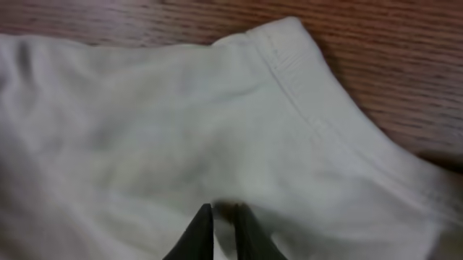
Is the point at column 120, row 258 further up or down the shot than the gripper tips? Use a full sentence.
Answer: In the shot, the point at column 120, row 258 appears further down.
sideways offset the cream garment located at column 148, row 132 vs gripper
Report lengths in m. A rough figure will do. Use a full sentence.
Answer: The sideways correction needed to align the end effector with the cream garment located at column 148, row 132 is 0.03 m left.
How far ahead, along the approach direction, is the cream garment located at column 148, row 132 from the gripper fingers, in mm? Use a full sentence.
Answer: The axial distance from the jaws to the cream garment located at column 148, row 132 is 16 mm.
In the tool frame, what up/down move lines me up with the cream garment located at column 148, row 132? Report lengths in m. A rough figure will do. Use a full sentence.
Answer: The up/down offset of the cream garment located at column 148, row 132 from the tool axis, in the end effector's frame, is 0.03 m up.
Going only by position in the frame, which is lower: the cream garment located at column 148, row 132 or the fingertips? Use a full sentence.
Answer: In the frame, the fingertips appear lower than the cream garment located at column 148, row 132.
